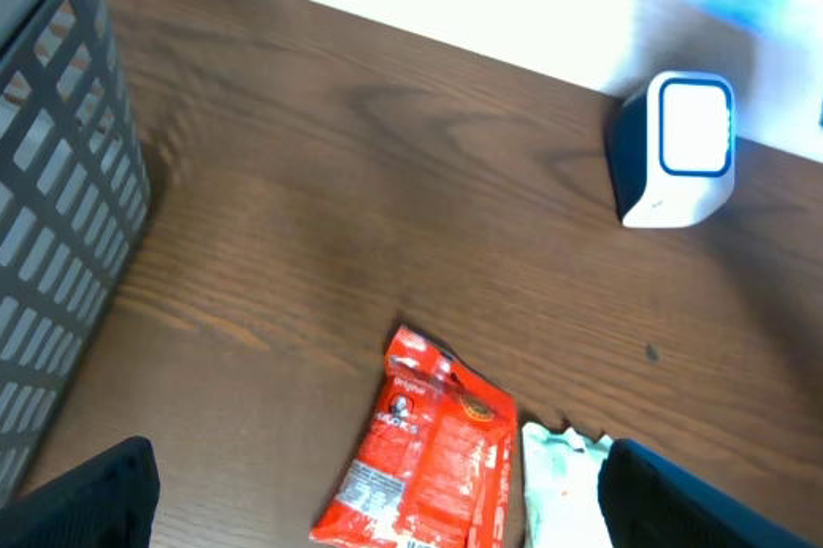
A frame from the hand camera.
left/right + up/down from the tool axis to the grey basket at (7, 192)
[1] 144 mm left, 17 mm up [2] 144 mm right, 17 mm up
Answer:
1
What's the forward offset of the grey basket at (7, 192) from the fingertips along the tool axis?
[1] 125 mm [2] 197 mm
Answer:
1
